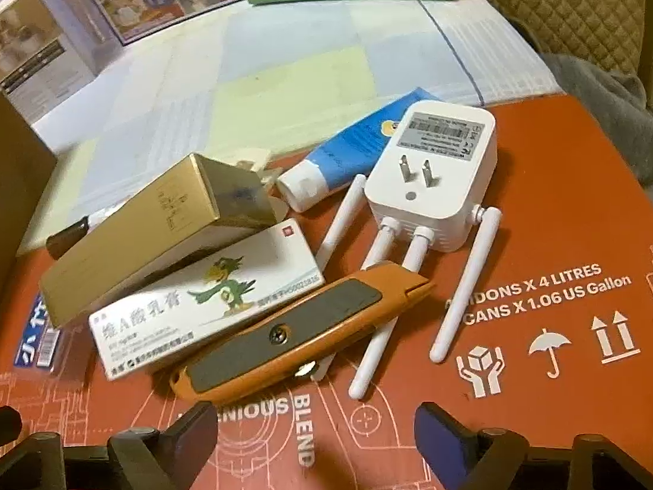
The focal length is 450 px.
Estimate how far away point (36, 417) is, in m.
0.272
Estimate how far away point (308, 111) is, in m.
0.335
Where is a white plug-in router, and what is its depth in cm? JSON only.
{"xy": [427, 186], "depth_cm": 22.4}
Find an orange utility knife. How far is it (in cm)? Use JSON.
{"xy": [351, 306], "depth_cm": 20.8}
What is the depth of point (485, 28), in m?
0.332
